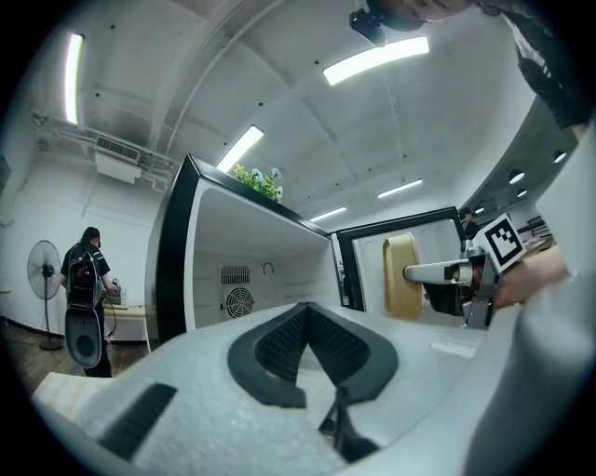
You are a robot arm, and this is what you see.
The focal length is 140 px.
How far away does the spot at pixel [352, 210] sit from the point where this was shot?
That's 4.879 meters.
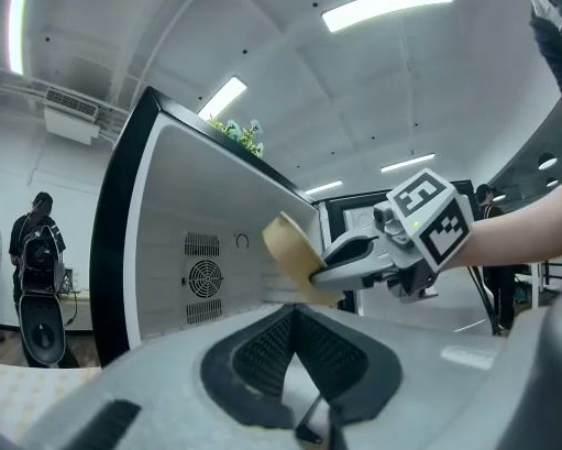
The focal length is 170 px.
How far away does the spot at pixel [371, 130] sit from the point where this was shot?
That's 3.190 meters.
